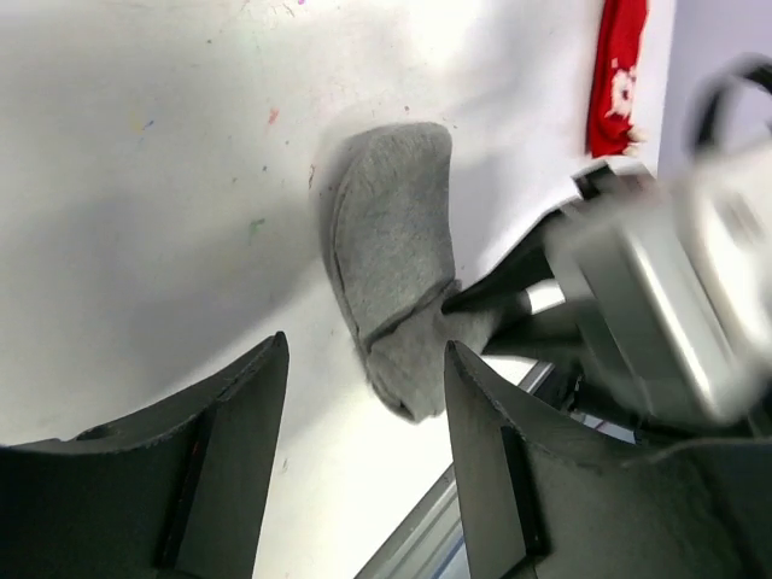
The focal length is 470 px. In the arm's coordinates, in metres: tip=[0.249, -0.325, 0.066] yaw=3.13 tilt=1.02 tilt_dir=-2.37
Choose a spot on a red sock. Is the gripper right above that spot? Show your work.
Red sock: pixel (623, 18)
Where the gripper would land: (265, 315)
Error right in the image ≈ 0.311 m
Error up in the image ≈ 0.174 m
Image right, in the arm's axes = (cos(yaw), sin(yaw)) = (cos(3.13), sin(3.13)) = (-1.000, 0.012)
Image up, in the arm's axes = (-sin(yaw), cos(yaw)) = (-0.012, -1.000)
Move = error right * image right + error up * image up = 0.311 * (-1.000, 0.012) + 0.174 * (-0.012, -1.000) = (-0.313, -0.170) m
New position = tip + move = (0.249, -0.325) + (-0.313, -0.170) = (-0.064, -0.495) m
Distance to move = sqrt((-0.313)^2 + (-0.170)^2) = 0.356 m
Lined up (within 0.02 m)? 0.356 >= 0.02, so no
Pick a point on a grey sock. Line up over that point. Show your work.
Grey sock: pixel (392, 268)
Where the gripper would land: (265, 315)
Error right in the image ≈ 0.071 m
Error up in the image ≈ 0.010 m
Image right, in the arm's axes = (cos(yaw), sin(yaw)) = (cos(3.13), sin(3.13)) = (-1.000, 0.012)
Image up, in the arm's axes = (-sin(yaw), cos(yaw)) = (-0.012, -1.000)
Move = error right * image right + error up * image up = 0.071 * (-1.000, 0.012) + 0.010 * (-0.012, -1.000) = (-0.071, -0.009) m
New position = tip + move = (0.249, -0.325) + (-0.071, -0.009) = (0.178, -0.334) m
Distance to move = sqrt((-0.071)^2 + (-0.009)^2) = 0.072 m
Lined up before moving (within 0.02 m)? 0.072 >= 0.02, so no
